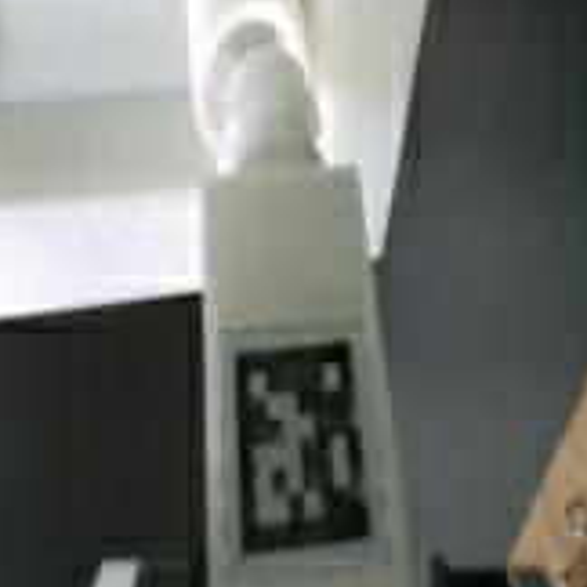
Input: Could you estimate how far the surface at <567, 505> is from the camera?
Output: 86.5 inches
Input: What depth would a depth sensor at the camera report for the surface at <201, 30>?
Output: 5.9 inches
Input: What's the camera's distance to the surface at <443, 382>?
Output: 11.4 inches
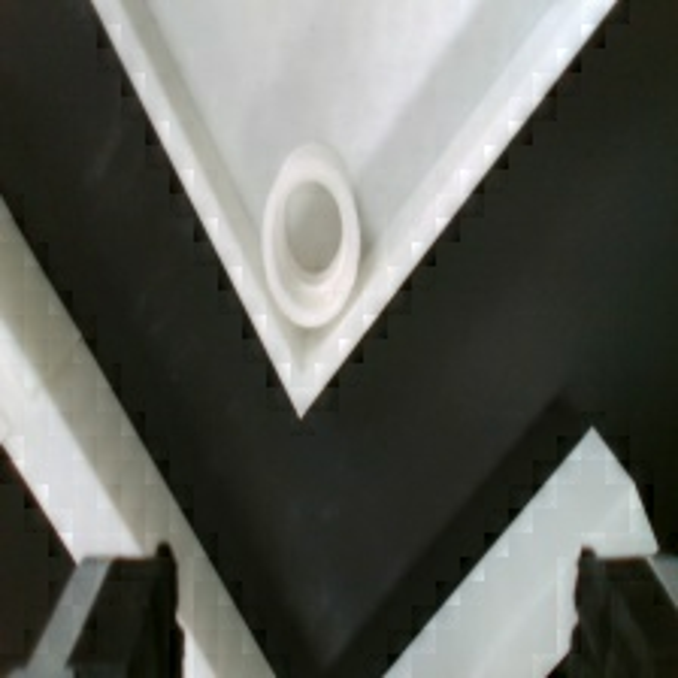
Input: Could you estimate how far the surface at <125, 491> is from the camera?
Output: 6.9 inches
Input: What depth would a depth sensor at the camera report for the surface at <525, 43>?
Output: 6.9 inches
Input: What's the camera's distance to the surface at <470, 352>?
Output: 7.8 inches
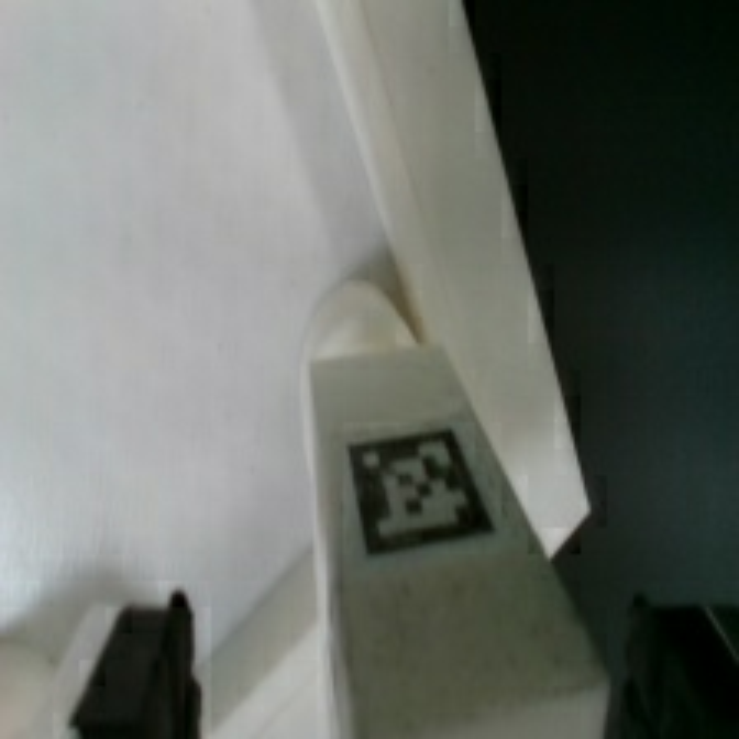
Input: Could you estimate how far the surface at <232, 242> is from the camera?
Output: 5.5 inches
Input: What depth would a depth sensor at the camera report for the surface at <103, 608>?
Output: 5.8 inches
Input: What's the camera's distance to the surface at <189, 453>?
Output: 5.8 inches
